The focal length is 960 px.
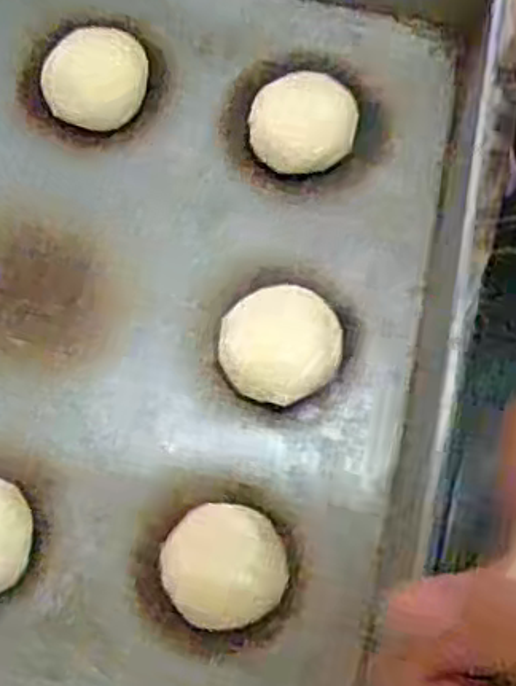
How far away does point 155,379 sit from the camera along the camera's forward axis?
477 mm

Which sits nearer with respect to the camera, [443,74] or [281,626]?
[281,626]

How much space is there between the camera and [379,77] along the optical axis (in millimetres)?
522

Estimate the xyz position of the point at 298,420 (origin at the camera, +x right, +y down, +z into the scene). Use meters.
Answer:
(0.020, 0.039, 0.481)

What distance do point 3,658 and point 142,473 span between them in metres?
0.105

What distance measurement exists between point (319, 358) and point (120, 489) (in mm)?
114

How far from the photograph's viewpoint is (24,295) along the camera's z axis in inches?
18.91

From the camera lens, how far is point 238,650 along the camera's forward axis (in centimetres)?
44.2

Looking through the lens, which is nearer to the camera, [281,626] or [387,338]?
[281,626]

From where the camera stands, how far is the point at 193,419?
475 mm

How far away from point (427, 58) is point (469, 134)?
0.049 meters

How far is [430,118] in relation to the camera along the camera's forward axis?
20.54 inches

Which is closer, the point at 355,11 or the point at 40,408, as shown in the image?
the point at 40,408

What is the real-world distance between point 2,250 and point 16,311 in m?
0.034

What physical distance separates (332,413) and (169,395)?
0.081 metres

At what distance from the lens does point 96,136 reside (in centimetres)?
50.9

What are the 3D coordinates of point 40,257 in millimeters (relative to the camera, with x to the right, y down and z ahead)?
(-111, -44, 486)

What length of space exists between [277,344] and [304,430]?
0.046 m

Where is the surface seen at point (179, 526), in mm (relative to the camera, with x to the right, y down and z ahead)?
(-37, 86, 455)

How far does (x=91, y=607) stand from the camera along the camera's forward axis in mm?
452

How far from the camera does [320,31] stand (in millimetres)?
528
